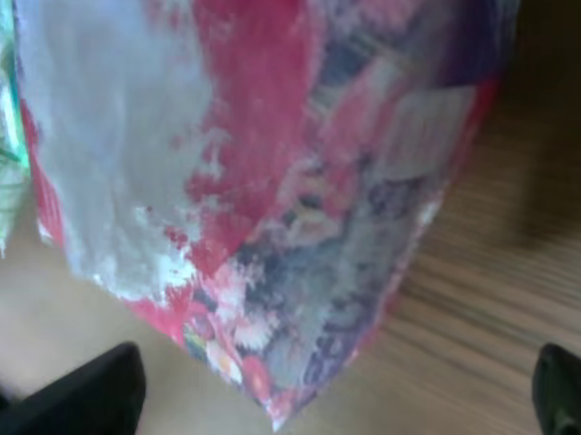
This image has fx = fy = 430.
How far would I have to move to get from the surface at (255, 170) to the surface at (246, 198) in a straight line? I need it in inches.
0.3
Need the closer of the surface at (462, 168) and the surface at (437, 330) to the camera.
surface at (462, 168)
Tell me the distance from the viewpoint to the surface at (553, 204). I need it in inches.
4.1
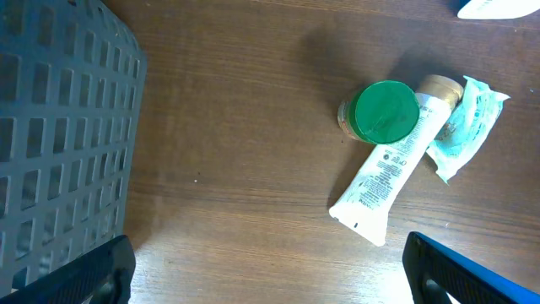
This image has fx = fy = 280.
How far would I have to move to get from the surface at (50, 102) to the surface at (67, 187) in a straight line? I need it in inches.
3.0
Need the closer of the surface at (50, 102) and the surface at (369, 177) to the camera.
surface at (50, 102)
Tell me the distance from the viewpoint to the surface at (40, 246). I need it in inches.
8.0
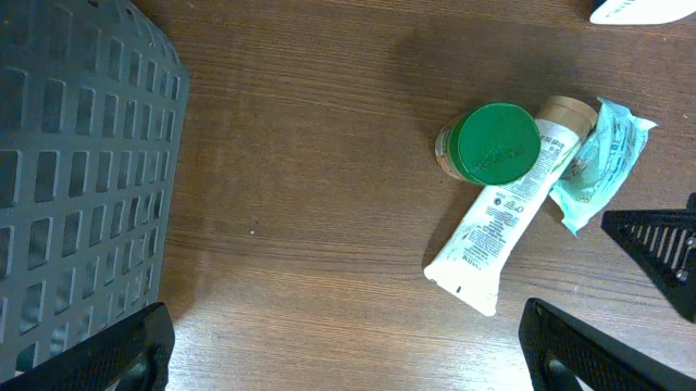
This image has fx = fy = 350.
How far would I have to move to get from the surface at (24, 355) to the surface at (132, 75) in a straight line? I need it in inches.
7.0
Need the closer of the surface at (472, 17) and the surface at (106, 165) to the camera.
surface at (106, 165)
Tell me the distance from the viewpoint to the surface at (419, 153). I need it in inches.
14.2
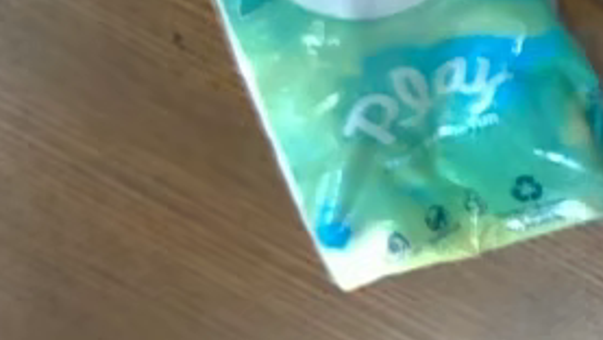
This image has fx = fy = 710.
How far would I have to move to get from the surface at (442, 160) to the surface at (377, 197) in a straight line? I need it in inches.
0.5
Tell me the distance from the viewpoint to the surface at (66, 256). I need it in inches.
6.7
